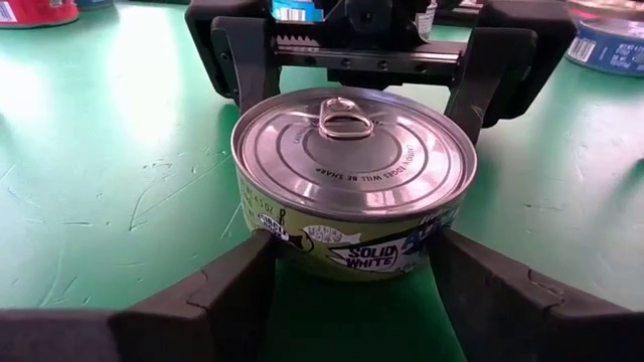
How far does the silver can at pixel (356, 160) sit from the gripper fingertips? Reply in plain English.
Roughly 27 millimeters.
